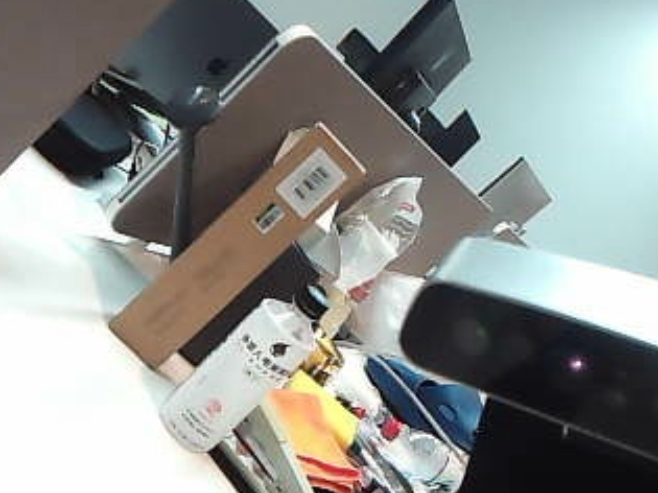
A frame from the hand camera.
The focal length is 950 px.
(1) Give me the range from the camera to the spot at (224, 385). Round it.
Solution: 34 in
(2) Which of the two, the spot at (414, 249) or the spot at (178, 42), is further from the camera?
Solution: The spot at (414, 249)
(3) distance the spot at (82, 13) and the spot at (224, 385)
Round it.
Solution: 14 in
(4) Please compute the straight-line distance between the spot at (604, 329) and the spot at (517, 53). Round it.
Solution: 162 in
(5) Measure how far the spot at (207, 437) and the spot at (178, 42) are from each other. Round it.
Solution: 28 in
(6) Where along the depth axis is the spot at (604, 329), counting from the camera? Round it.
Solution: 7 in
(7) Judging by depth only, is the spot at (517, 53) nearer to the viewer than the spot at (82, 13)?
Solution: No
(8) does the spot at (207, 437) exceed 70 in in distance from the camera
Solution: No
